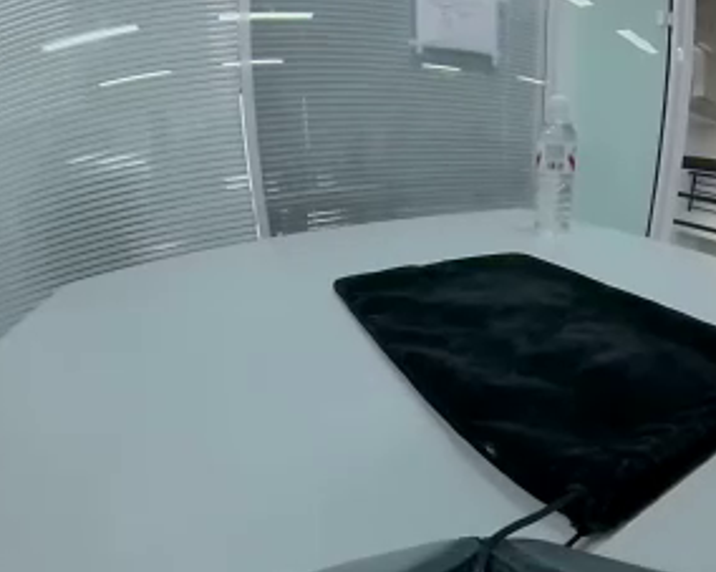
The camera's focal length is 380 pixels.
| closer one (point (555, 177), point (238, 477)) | point (238, 477) |
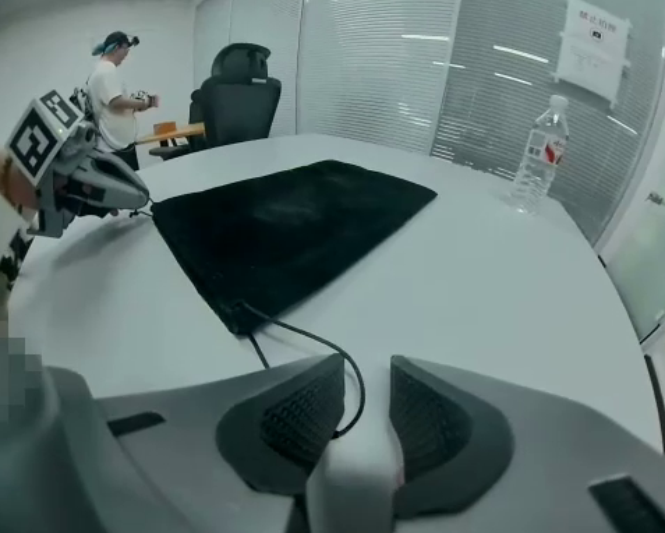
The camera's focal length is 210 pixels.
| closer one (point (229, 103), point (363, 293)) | point (363, 293) |
